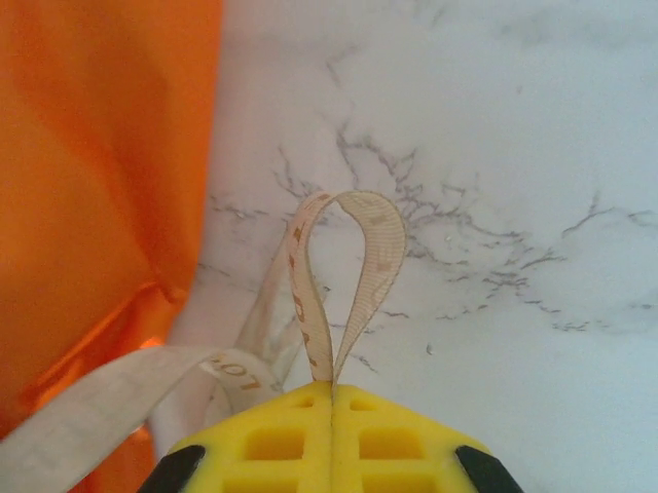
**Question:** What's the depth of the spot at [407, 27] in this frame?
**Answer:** about 150 mm

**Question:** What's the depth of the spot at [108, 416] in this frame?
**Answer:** about 108 mm

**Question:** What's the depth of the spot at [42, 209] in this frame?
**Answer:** about 100 mm

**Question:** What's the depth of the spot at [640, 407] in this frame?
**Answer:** about 137 mm

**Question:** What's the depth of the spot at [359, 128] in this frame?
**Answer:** about 152 mm

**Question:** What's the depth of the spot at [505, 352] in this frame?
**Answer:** about 143 mm

